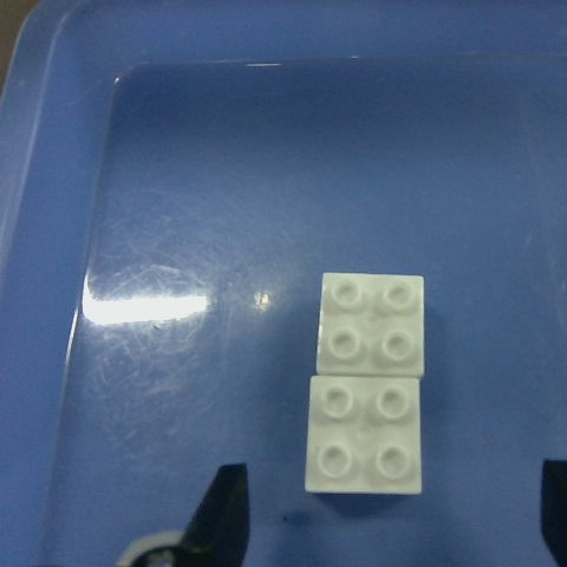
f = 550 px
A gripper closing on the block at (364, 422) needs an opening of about 0.031 meters.
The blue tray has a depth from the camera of 0.214 meters.
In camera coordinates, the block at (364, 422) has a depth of 0.156 meters.
